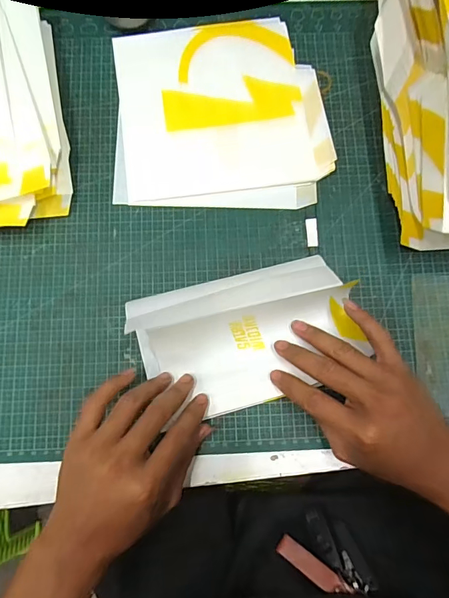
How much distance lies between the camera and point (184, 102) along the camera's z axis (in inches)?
15.79

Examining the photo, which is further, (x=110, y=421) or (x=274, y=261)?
(x=274, y=261)

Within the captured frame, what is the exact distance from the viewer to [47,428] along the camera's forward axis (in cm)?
34.3

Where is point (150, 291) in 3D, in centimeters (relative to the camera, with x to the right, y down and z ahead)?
(-6.7, -0.7, 36.8)

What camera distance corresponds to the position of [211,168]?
0.397 meters

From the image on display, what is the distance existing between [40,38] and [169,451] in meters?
0.382

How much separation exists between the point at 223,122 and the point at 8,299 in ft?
0.861

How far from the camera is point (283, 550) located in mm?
424

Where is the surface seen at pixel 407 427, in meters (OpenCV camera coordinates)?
(0.127, 0.089, 0.281)

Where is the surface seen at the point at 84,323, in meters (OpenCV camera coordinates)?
(-0.124, 0.022, 0.361)

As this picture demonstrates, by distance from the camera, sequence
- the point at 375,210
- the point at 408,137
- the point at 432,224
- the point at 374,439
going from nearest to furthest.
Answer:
the point at 374,439, the point at 432,224, the point at 408,137, the point at 375,210

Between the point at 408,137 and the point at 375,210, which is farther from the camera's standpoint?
the point at 375,210

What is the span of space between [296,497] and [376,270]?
276mm

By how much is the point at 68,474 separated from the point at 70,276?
0.549 feet

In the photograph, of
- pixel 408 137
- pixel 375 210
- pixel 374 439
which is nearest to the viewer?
pixel 374 439

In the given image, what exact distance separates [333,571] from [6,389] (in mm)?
365

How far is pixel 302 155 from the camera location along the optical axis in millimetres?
391

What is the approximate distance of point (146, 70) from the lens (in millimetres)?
409

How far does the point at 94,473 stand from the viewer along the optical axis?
277 millimetres

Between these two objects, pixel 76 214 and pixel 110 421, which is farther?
pixel 76 214

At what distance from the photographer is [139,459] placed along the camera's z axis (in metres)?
0.280

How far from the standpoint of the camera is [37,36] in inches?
14.74

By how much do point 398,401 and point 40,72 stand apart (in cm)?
40.9
